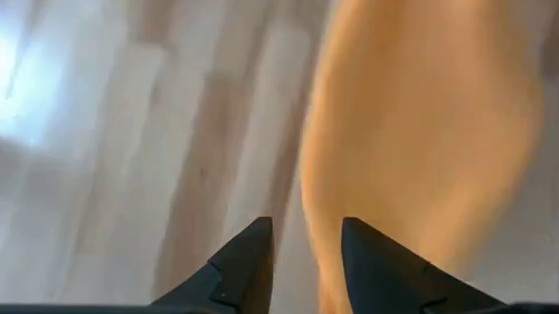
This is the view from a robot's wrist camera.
| depth to point x=469, y=260 | 237 millimeters. |
| depth to point x=40, y=258 | 279 millimeters. |
| depth to point x=257, y=144 | 281 millimeters. |
| depth to point x=429, y=100 | 268 millimeters. |
| depth to point x=341, y=192 | 258 millimeters. |
| depth to point x=330, y=267 | 246 millimeters. |
